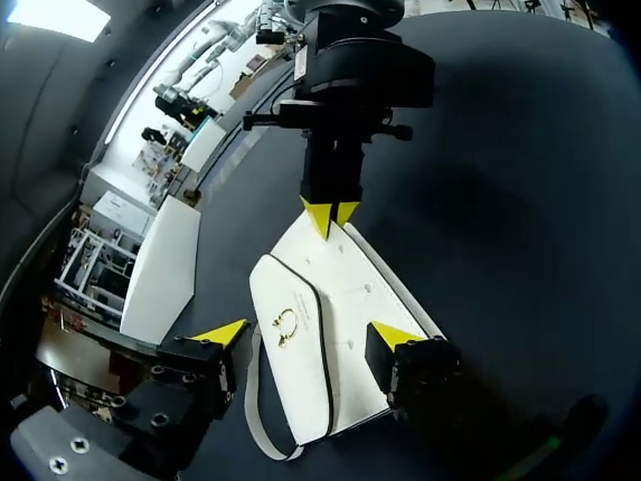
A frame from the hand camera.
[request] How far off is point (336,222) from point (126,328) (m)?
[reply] 0.705
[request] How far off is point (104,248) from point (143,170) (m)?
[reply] 2.411
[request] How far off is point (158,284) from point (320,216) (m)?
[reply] 0.474
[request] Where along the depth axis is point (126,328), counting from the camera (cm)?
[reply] 49.2
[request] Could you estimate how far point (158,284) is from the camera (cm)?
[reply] 45.8
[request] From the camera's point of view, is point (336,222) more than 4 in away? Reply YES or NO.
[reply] YES.
